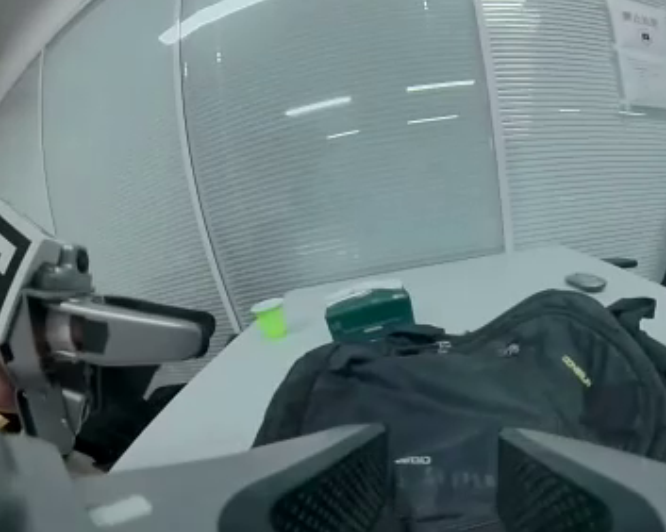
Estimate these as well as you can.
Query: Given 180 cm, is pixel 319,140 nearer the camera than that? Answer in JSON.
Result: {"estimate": true}
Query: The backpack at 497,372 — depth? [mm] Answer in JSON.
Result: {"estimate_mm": 256}
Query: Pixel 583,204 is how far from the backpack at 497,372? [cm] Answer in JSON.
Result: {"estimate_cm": 90.7}
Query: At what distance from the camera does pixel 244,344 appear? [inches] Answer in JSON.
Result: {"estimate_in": 27.2}
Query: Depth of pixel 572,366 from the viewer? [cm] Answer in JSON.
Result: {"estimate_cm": 19.7}
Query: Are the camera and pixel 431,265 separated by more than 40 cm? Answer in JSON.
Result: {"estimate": true}
